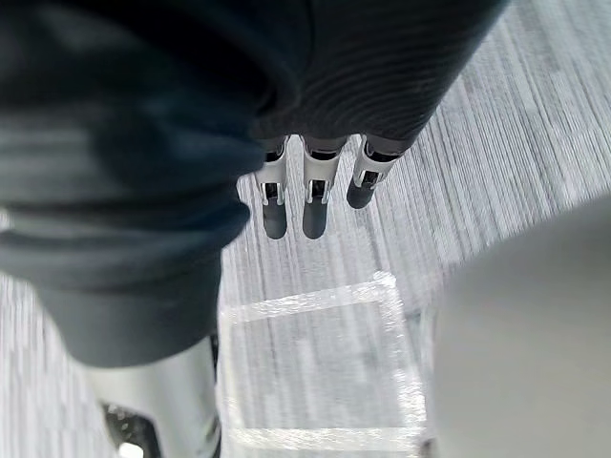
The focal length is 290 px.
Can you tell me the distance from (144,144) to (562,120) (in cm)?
61.7

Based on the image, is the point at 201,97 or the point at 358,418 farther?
the point at 358,418

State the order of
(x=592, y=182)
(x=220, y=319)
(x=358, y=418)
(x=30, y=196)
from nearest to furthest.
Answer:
(x=30, y=196), (x=592, y=182), (x=358, y=418), (x=220, y=319)

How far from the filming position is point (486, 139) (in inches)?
19.06

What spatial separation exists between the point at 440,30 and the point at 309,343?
0.576 metres

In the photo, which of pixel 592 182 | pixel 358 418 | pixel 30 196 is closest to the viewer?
pixel 30 196

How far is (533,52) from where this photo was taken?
1.543ft

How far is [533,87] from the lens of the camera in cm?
46.4

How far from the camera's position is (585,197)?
41.6 centimetres

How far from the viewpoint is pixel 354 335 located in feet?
1.759

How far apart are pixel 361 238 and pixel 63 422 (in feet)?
3.635

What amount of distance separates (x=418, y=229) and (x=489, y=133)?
7.75 inches

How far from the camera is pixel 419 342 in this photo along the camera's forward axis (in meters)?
0.484

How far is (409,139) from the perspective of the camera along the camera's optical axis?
97mm

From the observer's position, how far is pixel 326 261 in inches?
22.87

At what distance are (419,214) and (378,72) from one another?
1.623ft

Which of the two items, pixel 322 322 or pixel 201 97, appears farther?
pixel 322 322

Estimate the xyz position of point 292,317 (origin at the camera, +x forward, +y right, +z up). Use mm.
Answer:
(598, -9, -161)

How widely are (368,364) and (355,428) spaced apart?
11.6cm

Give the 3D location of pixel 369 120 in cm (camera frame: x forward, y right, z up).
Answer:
(8.0, 2.0, 3.3)

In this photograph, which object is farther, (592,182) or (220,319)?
(220,319)

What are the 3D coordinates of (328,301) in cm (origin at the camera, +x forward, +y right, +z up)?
(56.8, 6.4, -12.3)

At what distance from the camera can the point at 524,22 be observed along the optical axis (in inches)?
18.96
